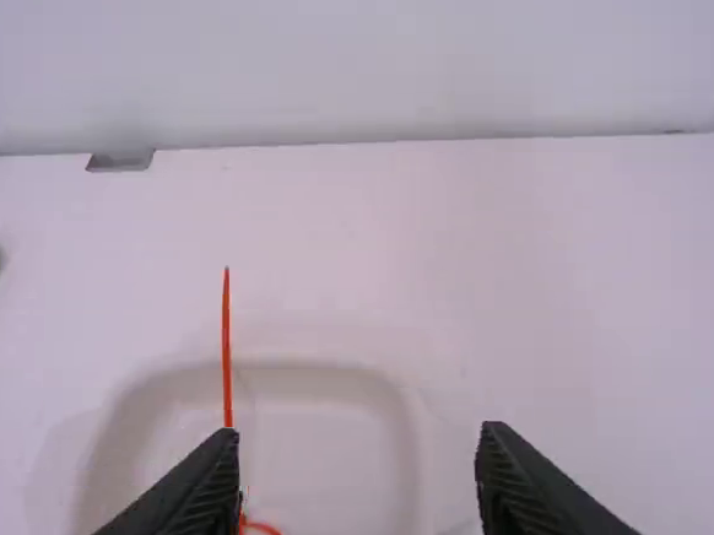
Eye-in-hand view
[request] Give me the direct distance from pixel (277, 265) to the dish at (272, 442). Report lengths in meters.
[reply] ~0.148 meters
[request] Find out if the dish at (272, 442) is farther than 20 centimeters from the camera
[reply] Yes
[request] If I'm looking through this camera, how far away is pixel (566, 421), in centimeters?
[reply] ~30.8 centimeters
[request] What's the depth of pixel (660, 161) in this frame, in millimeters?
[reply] ~468 millimeters
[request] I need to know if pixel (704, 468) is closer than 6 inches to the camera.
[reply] No
